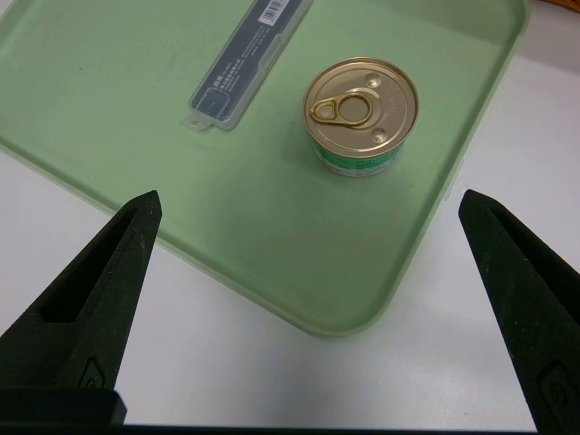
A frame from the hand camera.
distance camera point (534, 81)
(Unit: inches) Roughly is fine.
Somewhere near 10 in.
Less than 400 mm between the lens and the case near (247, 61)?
Yes
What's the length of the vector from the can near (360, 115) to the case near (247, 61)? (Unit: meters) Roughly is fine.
They're about 0.10 m apart.
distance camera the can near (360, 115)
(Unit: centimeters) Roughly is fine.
23 cm from the camera.
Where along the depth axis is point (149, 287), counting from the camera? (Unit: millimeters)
Roughly 257 mm from the viewpoint.
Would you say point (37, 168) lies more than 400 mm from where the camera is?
No
